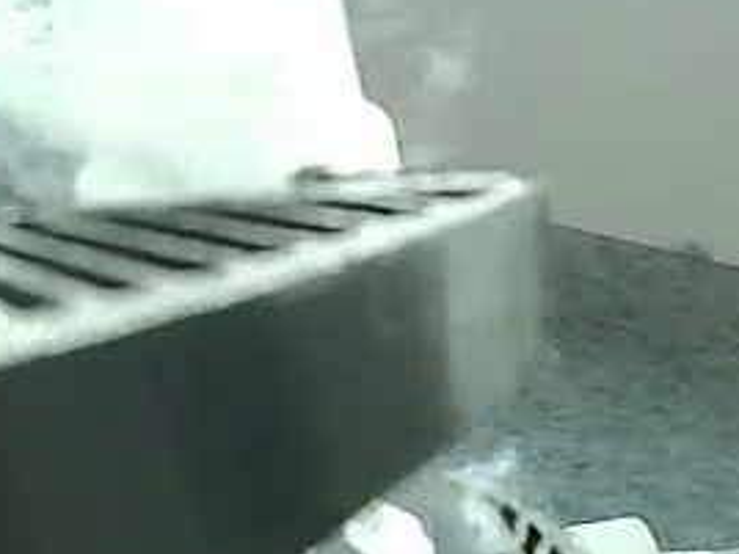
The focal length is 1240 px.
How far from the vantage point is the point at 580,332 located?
425mm

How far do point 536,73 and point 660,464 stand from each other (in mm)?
164

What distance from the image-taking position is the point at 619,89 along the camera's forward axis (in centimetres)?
46.2

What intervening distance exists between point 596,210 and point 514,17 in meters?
0.08

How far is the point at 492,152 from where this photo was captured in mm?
486

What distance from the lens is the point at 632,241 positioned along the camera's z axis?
486 millimetres

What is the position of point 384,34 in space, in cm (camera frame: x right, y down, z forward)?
(0.6, -9.2, 47.6)

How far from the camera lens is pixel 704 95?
0.46 m

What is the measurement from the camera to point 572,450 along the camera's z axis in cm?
36.8

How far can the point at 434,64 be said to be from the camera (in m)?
0.48

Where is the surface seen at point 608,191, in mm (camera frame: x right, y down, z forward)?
(88, -32, 481)

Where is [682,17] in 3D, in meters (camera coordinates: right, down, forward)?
(0.106, -0.089, 0.445)

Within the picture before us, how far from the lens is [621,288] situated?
1.485ft

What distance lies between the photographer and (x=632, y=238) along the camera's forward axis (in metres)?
0.49
